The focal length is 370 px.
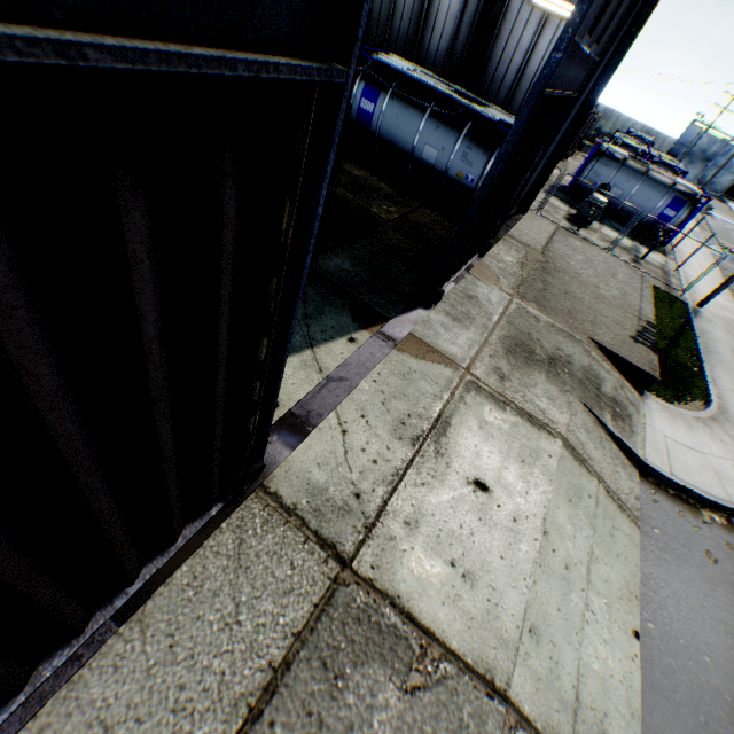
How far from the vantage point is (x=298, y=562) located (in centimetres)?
432

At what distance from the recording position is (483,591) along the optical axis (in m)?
4.77

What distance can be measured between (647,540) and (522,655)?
4.43 metres

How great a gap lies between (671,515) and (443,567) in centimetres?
618

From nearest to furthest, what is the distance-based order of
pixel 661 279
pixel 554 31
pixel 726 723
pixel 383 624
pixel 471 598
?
pixel 383 624 → pixel 471 598 → pixel 726 723 → pixel 554 31 → pixel 661 279

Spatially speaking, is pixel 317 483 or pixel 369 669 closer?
pixel 369 669

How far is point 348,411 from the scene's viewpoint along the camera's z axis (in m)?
6.01

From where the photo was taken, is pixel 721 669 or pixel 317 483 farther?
pixel 721 669

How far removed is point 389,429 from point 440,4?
16.4 metres

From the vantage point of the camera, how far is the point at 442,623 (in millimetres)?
4367

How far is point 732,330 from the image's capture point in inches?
633

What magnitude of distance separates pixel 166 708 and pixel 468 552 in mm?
3679

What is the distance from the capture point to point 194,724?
3.22 metres

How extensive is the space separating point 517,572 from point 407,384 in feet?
11.0

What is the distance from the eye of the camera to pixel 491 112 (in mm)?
12562

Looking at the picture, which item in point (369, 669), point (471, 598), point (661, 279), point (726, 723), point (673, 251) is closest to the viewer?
point (369, 669)

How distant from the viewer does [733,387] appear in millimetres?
12352

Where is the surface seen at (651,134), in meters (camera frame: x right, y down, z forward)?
(42.15, -34.35, 54.28)

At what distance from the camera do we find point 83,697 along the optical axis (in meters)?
3.13

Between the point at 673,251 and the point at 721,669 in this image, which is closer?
the point at 721,669

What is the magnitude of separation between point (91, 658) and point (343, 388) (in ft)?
14.0

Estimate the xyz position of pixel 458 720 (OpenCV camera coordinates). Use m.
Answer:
(0.95, 3.67, 3.81)

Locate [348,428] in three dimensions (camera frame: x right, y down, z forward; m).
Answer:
(-0.30, 0.97, 5.79)
